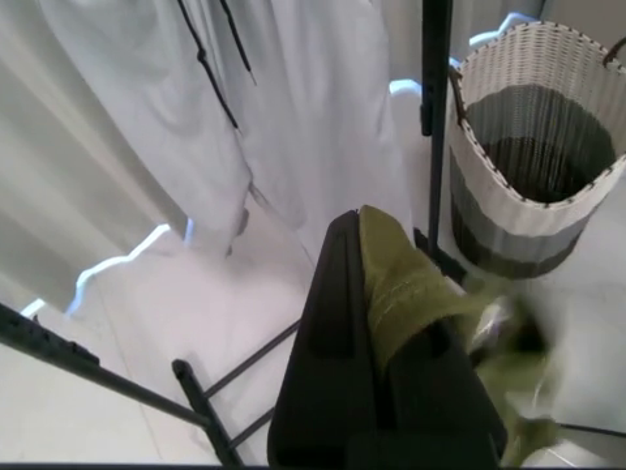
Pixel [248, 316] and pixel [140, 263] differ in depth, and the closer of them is pixel [248, 316].
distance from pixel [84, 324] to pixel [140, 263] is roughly 9.3 in
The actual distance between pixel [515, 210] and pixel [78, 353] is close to 28.5 in.
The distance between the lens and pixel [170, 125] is 20.7 in.
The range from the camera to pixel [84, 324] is 49.7 in.
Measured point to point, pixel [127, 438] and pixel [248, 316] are 16.1 in apart.
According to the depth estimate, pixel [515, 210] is 28.1 in from the camera.
